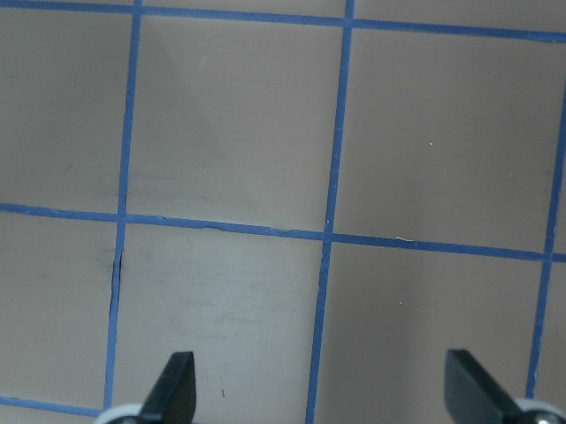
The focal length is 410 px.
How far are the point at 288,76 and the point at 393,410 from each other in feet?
1.300

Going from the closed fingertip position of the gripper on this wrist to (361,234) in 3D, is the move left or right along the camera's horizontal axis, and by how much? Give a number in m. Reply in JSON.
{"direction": "right", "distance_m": 0.073}

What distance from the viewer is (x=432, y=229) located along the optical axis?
1.493ft

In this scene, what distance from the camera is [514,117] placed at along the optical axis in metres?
0.444

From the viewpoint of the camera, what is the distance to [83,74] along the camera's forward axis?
47.5cm

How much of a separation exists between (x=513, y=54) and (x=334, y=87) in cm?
19.5

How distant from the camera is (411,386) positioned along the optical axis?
0.463m

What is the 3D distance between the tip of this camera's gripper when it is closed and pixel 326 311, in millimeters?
313

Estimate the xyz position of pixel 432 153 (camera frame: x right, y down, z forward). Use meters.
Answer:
(0.161, -0.067, 0.452)

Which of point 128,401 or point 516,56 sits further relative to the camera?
point 128,401

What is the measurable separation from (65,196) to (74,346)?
0.589ft

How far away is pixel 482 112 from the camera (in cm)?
44.6

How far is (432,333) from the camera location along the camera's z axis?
45.9 centimetres

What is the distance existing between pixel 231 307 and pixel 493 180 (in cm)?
32.5

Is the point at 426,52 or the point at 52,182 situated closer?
the point at 426,52

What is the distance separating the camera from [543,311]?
450 millimetres

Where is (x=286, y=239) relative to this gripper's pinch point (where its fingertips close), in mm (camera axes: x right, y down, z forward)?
(-12, -28, 306)

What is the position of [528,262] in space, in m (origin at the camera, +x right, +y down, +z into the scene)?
(0.267, 0.054, 0.449)

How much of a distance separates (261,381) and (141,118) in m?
0.334

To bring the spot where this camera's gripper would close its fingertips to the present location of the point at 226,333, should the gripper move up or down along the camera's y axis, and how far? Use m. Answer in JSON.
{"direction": "down", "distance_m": 0.082}

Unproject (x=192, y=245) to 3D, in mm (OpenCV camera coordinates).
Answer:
(-108, 36, 474)

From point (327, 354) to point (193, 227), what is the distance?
8.36 inches

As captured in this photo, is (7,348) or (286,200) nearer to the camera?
(286,200)

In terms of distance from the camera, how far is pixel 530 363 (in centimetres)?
45.3

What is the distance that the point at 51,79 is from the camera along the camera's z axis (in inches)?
18.83
